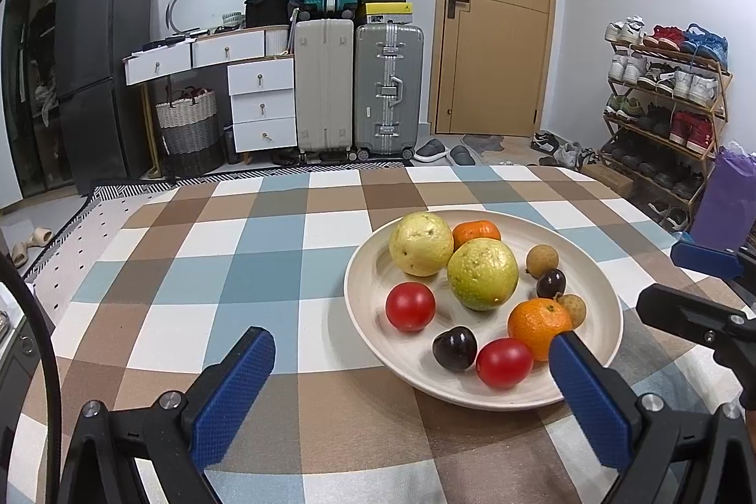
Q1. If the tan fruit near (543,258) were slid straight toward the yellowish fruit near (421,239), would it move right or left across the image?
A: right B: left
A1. B

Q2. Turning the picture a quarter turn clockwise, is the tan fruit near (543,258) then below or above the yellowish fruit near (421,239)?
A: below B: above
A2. A

